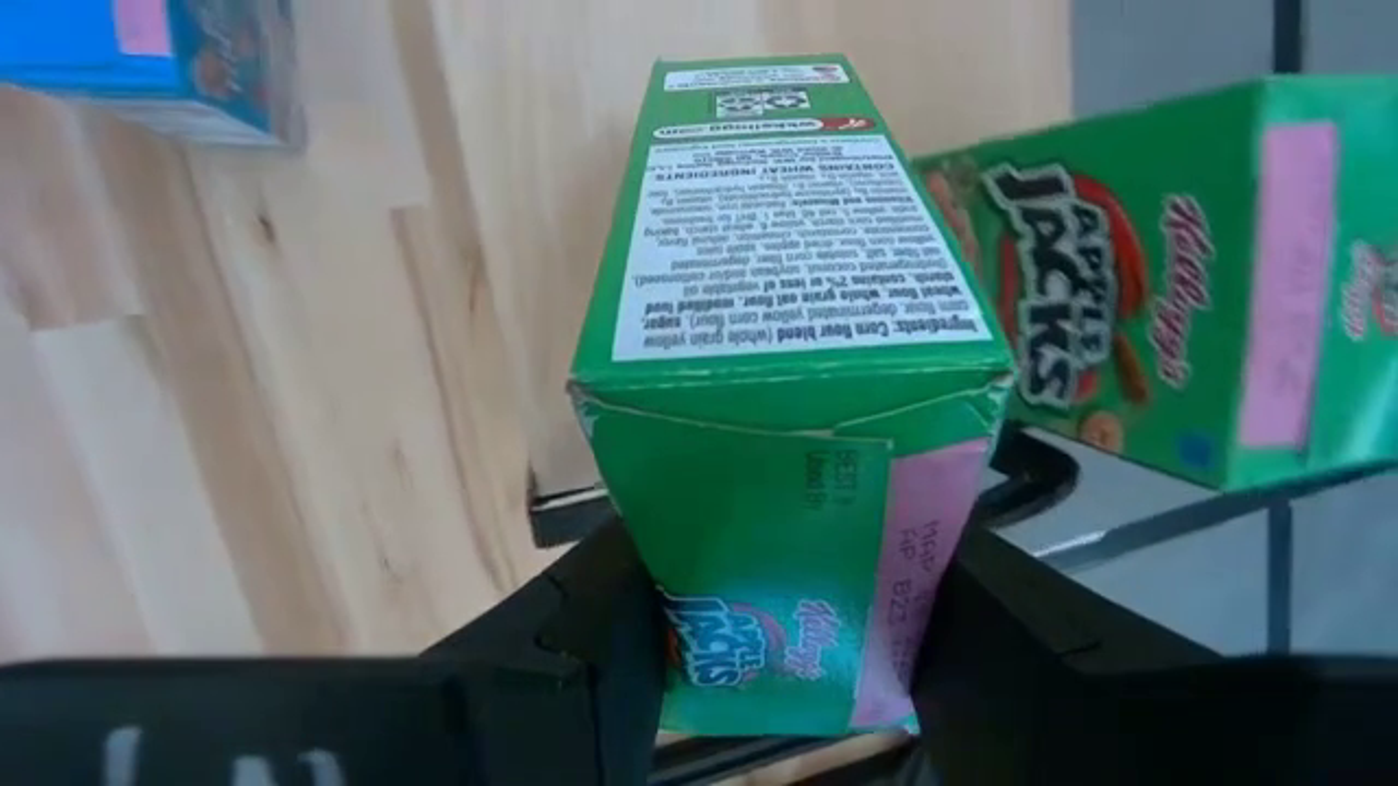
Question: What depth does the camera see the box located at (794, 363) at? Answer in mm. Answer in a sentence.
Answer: From where the picture was taken, the box located at (794, 363) is about 61 mm away.

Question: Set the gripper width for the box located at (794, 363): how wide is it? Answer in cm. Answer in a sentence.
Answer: The estimated width of the box located at (794, 363) is 4 cm.

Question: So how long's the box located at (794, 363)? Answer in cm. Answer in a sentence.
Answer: At its longest, the box located at (794, 363) measures roughly 10 cm.

